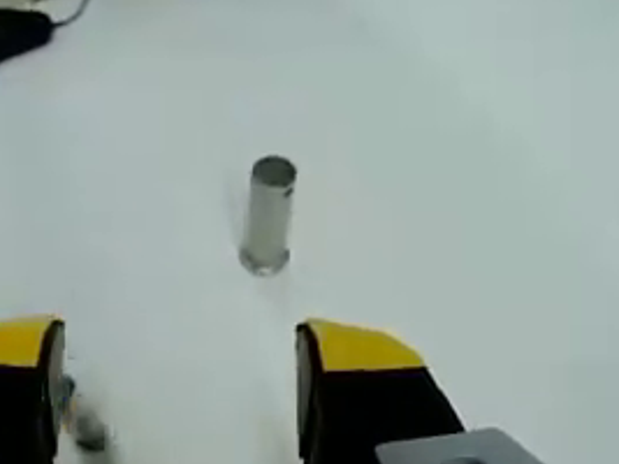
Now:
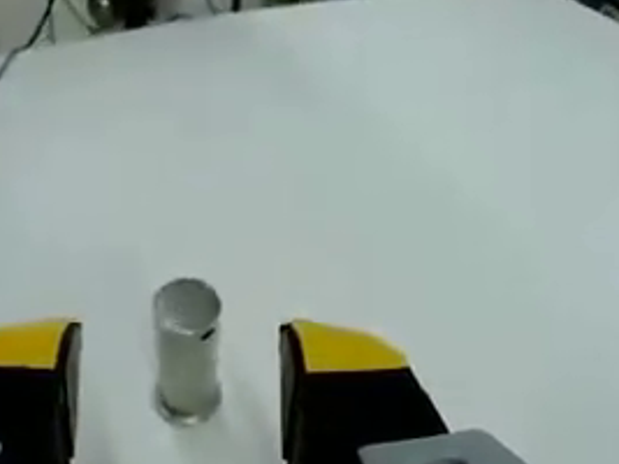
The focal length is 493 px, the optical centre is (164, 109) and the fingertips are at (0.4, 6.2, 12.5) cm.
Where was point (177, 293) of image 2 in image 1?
[263, 166]
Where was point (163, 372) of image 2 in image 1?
[249, 230]
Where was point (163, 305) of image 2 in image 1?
[253, 175]
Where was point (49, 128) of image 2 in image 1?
[133, 56]
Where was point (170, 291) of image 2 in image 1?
[258, 167]
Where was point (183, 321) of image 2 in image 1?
[270, 180]
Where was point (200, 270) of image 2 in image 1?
[278, 151]
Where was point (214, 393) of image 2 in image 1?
[285, 252]
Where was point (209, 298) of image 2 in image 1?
[287, 167]
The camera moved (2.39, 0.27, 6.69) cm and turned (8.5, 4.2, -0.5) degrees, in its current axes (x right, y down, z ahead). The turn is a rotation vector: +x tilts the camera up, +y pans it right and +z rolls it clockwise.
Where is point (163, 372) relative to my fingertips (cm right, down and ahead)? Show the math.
In image 1: (249, 230)
Lens distortion: too large to triangulate
Depth by eye ≈ 14.1 cm
Right of the camera ≈ 0.0 cm
Down from the camera ≈ 8.4 cm
From the fingertips = (right, down, depth) - fingertips = (0.0, 8.4, 14.1) - (0.4, 6.2, 12.5) = (-0.4, 2.2, 1.6) cm
Is that point where the fingertips would close? no
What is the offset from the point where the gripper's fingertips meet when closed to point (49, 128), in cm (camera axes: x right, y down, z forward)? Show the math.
In image 1: (133, 56)
Lens distortion: small
Corrected for the turn = (133, 56) rotated by (-8.5, -4.2, 0.5) degrees = (97, 129)
Parallax in x = 97 - 49 = 48 px
Pixels from centre = 97 - 164 = -67 px
Depth = (focal length × move right - pixels from centre × move ahead) / parallax = (493 × 2.39 - (-67) × 6.69) / 48 = (1178.27 - (-448.23)) / 48 = 1626.5 / 48 = 33.9 cm
Right of the camera ≈ -8.1 cm
Down from the camera ≈ 1.3 cm
From the fingertips = (right, down, depth) - fingertips = (-8.1, 1.3, 33.9) - (0.4, 6.2, 12.5) = (-8.5, -4.9, 21.4) cm
Is that point where the fingertips would close? no
